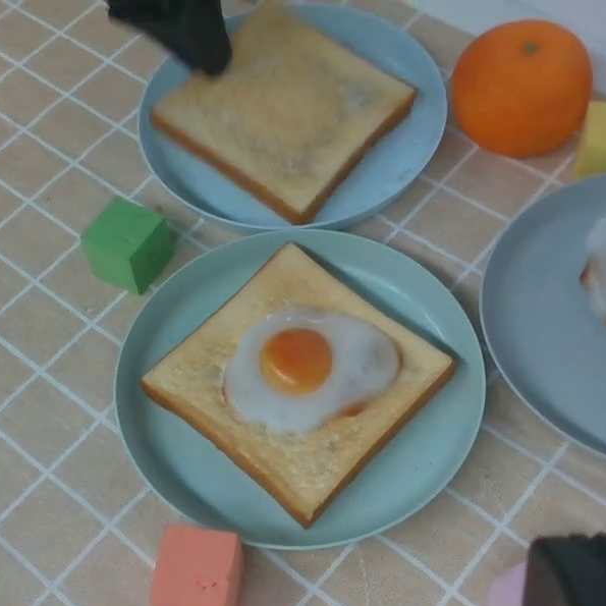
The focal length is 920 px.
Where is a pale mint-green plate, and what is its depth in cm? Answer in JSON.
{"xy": [189, 472], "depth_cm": 47.4}
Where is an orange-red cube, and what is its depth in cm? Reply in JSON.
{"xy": [199, 556], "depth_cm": 41.5}
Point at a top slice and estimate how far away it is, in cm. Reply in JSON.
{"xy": [280, 120], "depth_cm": 57.0}
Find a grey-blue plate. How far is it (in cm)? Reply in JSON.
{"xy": [561, 357], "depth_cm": 48.1}
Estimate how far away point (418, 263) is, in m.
0.527
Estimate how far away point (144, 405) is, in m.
0.494
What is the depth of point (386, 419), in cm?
45.7
